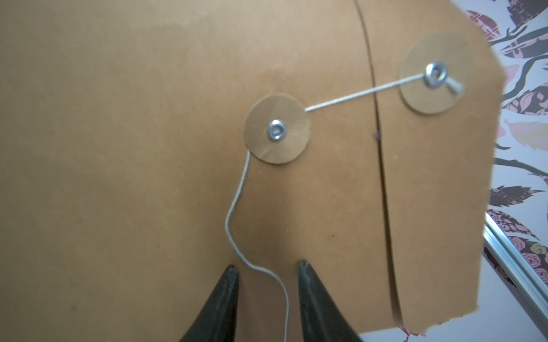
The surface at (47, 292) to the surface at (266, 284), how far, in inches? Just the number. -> 4.7
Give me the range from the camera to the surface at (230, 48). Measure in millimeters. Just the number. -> 79
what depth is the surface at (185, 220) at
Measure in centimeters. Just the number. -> 9.5
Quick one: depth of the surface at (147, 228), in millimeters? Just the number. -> 96
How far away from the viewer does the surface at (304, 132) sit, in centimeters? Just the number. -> 8.4
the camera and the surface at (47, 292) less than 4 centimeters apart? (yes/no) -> no
